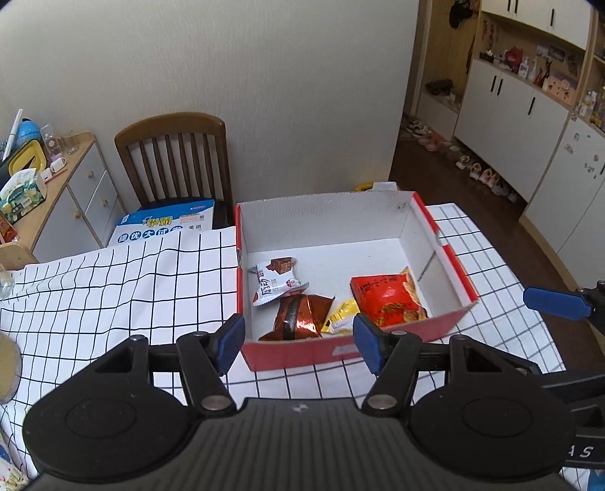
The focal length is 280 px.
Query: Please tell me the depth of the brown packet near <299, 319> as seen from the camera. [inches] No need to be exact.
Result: 13 in
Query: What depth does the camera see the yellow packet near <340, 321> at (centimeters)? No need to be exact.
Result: 36 cm
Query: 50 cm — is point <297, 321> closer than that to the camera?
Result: yes
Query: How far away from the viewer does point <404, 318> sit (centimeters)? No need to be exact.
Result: 34 cm
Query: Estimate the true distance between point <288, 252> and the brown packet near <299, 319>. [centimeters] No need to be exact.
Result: 16 cm
